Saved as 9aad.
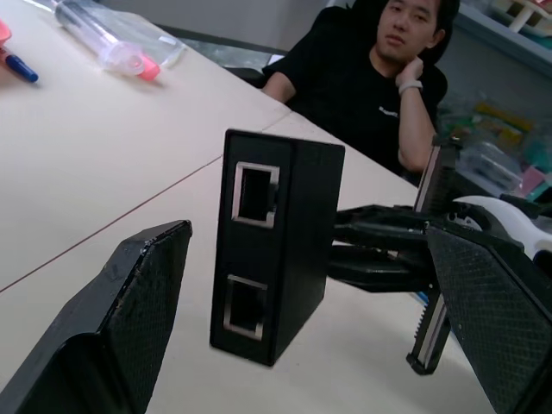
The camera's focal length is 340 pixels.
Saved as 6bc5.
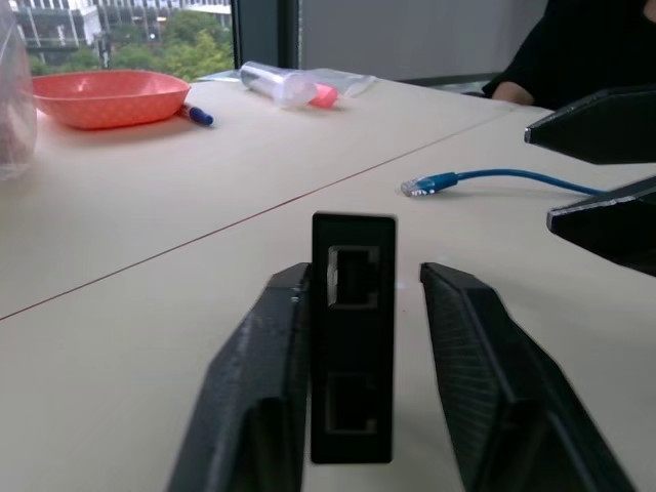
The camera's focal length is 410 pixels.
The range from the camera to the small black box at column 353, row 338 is 0.09 m.
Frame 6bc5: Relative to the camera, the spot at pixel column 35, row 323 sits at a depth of 0.18 m.
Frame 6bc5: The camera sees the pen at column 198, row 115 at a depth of 0.45 m.
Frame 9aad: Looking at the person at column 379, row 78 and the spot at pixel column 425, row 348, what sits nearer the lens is the spot at pixel column 425, row 348.
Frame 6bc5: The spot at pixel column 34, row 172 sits 0.32 m from the camera.
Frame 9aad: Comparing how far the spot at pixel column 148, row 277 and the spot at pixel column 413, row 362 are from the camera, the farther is the spot at pixel column 413, row 362.
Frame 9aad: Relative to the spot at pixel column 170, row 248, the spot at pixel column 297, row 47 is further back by 0.81 m.
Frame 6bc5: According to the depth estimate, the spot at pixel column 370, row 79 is 0.71 m from the camera.
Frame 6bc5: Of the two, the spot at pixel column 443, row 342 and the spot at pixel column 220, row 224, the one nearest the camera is the spot at pixel column 443, row 342.
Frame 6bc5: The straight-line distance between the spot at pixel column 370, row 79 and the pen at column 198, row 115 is 0.37 m.
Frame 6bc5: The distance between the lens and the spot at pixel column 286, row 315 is 0.07 m.
